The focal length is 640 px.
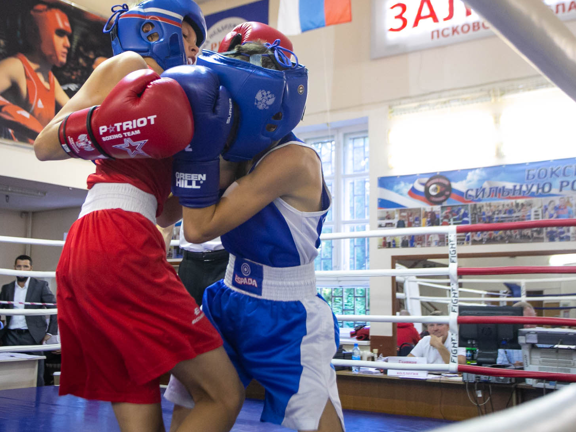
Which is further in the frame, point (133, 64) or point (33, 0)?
point (33, 0)

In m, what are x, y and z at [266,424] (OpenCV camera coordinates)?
(-0.08, 0.80, 2.49)

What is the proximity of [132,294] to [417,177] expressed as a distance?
536cm

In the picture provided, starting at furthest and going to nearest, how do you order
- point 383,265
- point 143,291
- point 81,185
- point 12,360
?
point 81,185, point 383,265, point 12,360, point 143,291

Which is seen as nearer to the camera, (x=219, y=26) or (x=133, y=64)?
(x=133, y=64)

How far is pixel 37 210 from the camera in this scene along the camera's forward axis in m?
9.63

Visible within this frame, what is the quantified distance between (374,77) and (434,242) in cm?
189

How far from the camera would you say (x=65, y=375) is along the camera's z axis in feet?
4.24

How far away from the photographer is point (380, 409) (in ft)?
9.93

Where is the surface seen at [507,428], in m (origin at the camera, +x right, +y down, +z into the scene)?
(0.09, 0.09, 0.28)

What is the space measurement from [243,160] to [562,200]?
484 centimetres

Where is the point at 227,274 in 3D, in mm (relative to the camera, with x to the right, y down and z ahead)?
(-138, 132, 1463)

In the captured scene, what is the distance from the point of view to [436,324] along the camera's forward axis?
176 inches

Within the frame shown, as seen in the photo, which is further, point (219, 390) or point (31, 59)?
point (31, 59)

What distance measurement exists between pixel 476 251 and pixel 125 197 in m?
4.93

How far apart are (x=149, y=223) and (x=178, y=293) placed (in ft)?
0.53

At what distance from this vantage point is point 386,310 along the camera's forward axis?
6.26 meters

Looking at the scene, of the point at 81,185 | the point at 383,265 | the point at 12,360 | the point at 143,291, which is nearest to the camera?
the point at 143,291

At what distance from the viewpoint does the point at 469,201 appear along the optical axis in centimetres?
597

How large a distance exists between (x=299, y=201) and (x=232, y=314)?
0.28 meters

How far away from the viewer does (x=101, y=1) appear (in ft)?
27.0

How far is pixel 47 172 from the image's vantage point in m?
7.51

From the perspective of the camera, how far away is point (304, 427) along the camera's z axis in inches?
49.4
